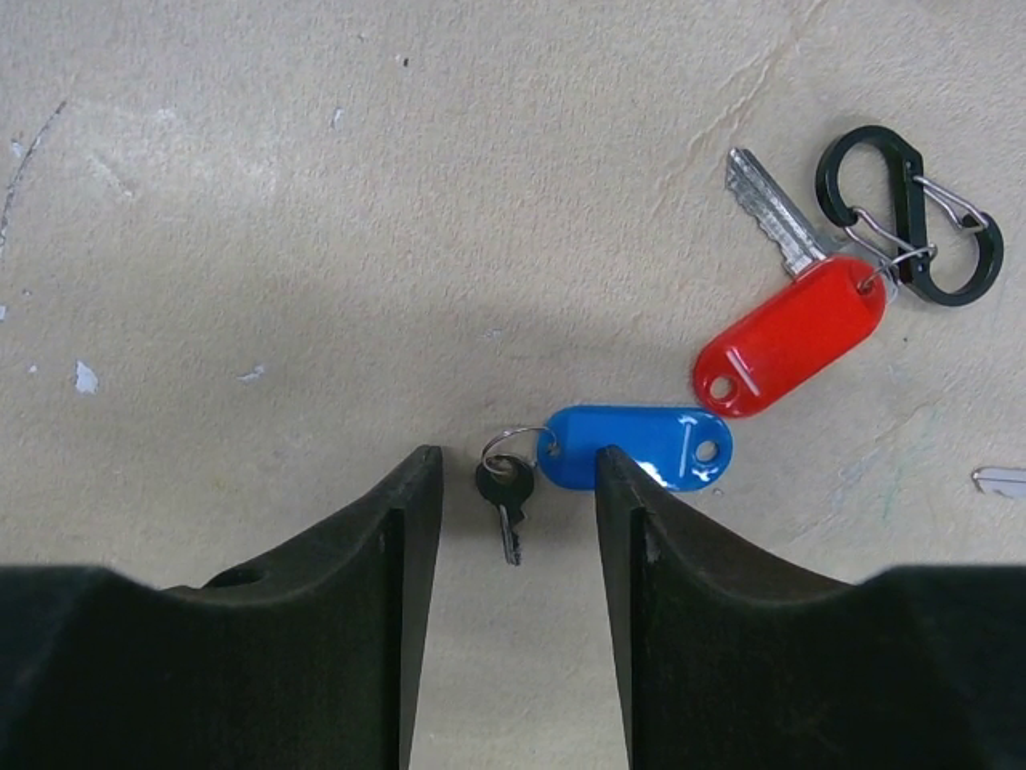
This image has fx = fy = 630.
In the camera image, which way should you move to go from the small black-headed key at (505,486) toward the red tag at (789,337), right or left? Answer: right
Would turning the camera right swing it toward or away from the black S-shaped carabiner at (909,193)? Answer: toward
If this photo were flipped left to right, would the small black-headed key at (505,486) appear to the right or left of the black S-shaped carabiner at (909,193)? Answer: right
